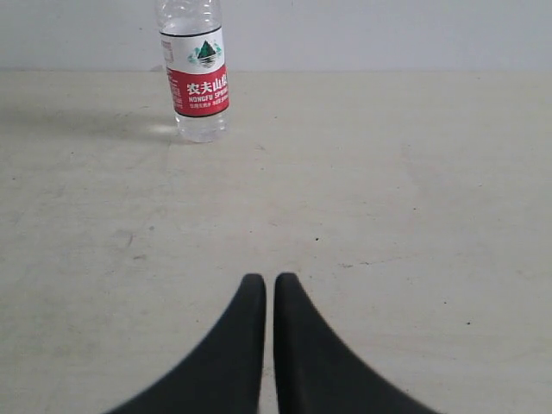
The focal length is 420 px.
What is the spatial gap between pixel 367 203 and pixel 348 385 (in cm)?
33.8

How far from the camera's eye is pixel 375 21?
0.592 meters

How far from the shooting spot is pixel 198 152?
1.555 ft

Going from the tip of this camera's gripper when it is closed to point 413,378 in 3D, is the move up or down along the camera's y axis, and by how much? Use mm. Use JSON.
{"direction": "down", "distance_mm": 84}

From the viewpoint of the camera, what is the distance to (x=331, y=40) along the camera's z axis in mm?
612

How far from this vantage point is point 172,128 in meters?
0.519

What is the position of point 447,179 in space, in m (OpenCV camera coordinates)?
(0.170, -0.009, 0.422)

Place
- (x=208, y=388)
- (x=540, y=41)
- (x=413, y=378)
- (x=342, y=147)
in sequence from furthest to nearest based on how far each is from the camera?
(x=540, y=41), (x=342, y=147), (x=413, y=378), (x=208, y=388)

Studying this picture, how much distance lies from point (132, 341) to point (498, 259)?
28.1 centimetres

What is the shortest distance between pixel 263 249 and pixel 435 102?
0.338m

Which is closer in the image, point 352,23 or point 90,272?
point 90,272

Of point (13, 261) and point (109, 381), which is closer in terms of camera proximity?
point (109, 381)

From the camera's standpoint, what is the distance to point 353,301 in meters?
0.309

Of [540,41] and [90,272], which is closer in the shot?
[90,272]

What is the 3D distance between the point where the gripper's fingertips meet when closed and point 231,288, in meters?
0.209

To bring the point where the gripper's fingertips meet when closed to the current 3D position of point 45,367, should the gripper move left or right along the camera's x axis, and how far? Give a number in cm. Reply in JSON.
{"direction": "left", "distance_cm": 14.7}

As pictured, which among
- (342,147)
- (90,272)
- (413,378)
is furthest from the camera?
(342,147)

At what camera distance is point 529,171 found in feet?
1.412

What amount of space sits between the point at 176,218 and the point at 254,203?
73 millimetres

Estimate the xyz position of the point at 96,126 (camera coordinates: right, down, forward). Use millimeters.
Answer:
(-220, -77, 526)

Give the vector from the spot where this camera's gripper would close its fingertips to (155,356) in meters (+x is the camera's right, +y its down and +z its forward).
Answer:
(-0.077, 0.077, 0.160)

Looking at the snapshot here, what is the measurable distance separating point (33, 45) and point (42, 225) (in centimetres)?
39.8

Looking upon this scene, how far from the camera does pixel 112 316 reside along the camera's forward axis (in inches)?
12.01

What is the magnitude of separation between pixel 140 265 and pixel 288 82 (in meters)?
0.372

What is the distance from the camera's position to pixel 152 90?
60.6cm

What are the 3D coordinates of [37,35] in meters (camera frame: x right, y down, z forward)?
(-0.354, -0.229, 0.641)

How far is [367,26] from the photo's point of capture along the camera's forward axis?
59.6 centimetres
